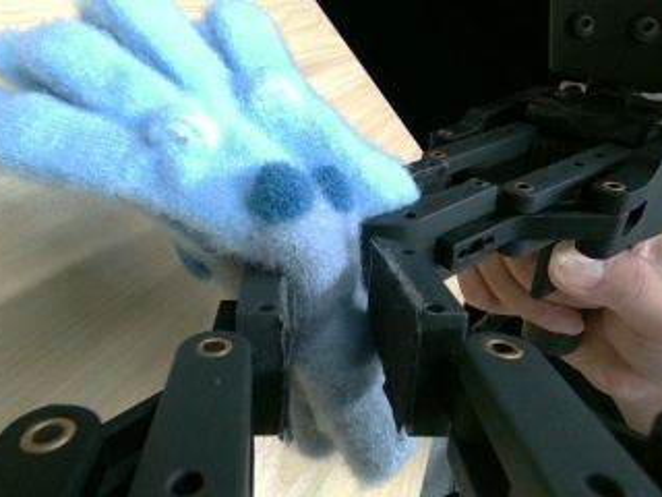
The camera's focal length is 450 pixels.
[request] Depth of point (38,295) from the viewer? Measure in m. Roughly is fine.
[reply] 0.12 m
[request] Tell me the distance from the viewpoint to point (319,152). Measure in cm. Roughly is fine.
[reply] 9 cm
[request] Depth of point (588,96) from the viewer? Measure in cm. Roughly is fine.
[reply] 17 cm
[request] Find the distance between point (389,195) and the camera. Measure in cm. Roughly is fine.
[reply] 11 cm
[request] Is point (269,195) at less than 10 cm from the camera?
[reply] yep
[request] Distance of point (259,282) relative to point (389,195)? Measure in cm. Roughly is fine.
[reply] 4 cm
